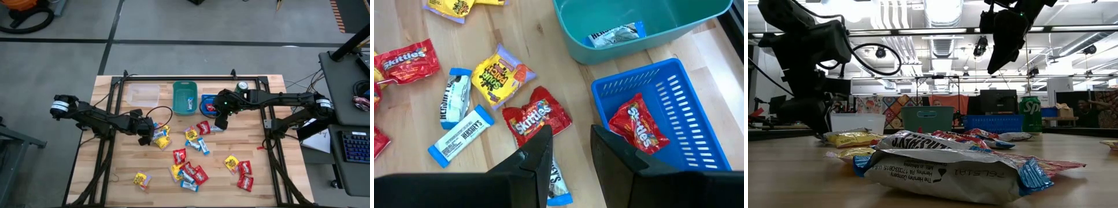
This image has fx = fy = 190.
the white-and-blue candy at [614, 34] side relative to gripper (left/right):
right
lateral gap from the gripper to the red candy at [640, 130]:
right by 98 mm
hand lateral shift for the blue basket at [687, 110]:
right by 145 mm
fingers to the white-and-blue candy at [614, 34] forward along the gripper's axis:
187 mm
